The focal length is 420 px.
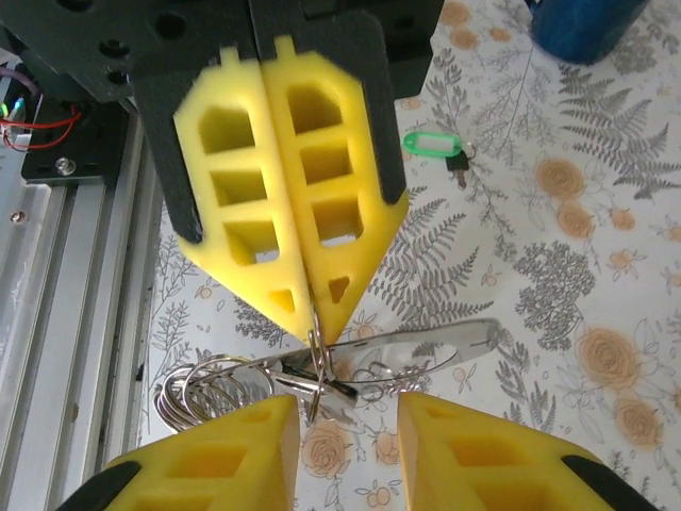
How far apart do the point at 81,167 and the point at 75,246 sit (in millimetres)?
64

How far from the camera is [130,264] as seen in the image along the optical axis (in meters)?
0.302

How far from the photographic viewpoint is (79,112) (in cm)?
33.4

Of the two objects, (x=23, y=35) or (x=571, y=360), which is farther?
(x=571, y=360)

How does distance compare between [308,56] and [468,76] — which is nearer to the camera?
[308,56]

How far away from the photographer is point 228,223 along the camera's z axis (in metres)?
0.089

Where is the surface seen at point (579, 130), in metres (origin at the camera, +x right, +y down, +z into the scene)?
(0.209, -0.110, 0.365)

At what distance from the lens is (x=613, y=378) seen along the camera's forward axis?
273 mm

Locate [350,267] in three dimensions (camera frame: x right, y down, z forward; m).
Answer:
(0.002, 0.003, 0.093)

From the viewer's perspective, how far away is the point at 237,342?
0.275 metres

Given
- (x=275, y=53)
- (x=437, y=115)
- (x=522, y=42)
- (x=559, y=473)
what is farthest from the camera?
(x=522, y=42)

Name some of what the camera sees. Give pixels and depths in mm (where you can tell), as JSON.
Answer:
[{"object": "table", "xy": [596, 267], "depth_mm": 308}, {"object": "keyring", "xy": [474, 333]}, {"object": "green-headed key", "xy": [431, 142], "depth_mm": 348}, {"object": "blue mug", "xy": [580, 26], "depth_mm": 363}]

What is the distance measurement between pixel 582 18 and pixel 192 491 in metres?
0.447

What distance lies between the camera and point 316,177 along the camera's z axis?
0.308 feet

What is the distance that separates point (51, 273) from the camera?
0.959 ft

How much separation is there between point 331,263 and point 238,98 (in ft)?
0.128

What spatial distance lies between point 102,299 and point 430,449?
28.5cm

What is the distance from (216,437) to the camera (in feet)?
0.234
